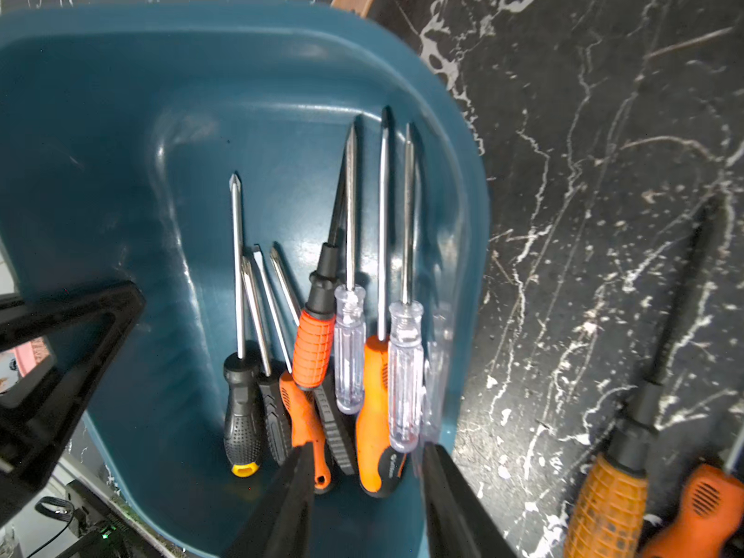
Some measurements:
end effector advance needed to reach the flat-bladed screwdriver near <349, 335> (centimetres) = 6.6
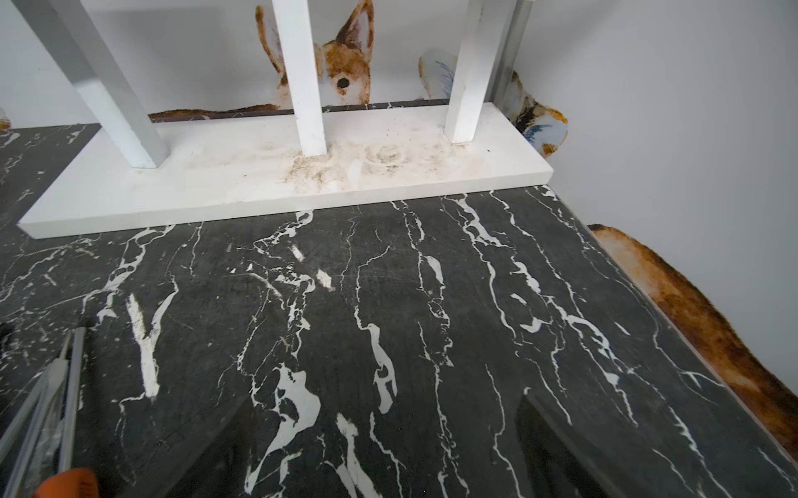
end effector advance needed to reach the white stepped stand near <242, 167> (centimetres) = 21.1
